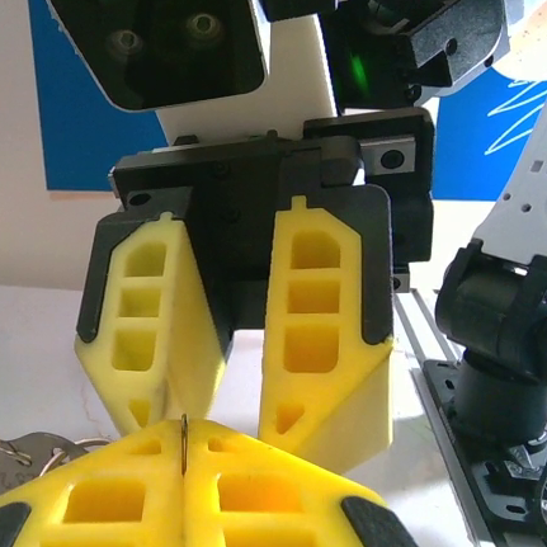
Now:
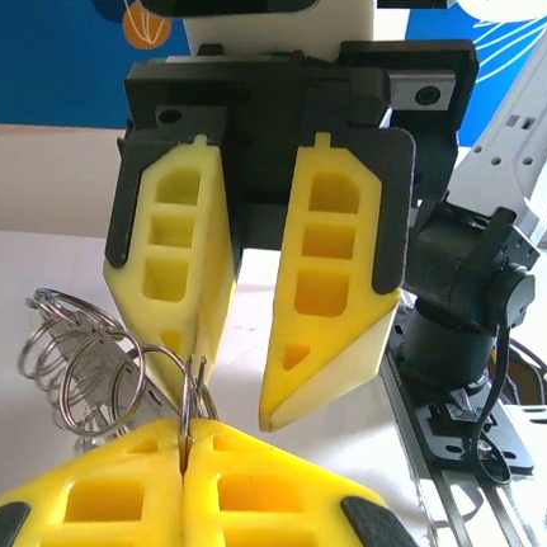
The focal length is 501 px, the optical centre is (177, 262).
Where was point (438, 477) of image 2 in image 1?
[500, 540]
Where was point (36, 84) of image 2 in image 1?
[89, 154]
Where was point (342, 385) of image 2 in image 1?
moved
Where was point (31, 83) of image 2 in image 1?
[84, 153]
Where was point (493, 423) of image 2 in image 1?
out of view
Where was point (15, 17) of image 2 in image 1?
[72, 95]
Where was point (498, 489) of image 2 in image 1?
out of view
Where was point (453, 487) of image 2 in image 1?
out of view
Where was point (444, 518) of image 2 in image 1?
out of view
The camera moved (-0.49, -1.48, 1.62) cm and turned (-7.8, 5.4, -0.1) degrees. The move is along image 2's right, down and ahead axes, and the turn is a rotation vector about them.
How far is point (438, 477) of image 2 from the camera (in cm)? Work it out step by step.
Same point in image 1: (500, 540)
Lens distortion: small
With the camera's turn undone = (500, 540) rotated by (7.8, -5.4, 0.1) degrees = (420, 446)
Shift in y = 446 - 477 = -31 px
Pixels from centre = 446 - 262 = 184 px
Depth = (focal length * move down - pixels from centre * move ahead) / shift = (501 * (-1.48) - 184 * 1.62) / (-31) = (-741.48 - 298.08) / (-31) = -1039.56 / (-31) = 33.5 cm
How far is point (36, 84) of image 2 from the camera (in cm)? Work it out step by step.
Same point in image 1: (89, 154)
Lens distortion: small
With the camera's turn undone = (89, 154) rotated by (7.8, -5.4, 0.1) degrees = (35, 76)
Shift in y = 76 - 84 = -8 px, too small to triangulate
Depth by eye ≈ 67.6 cm
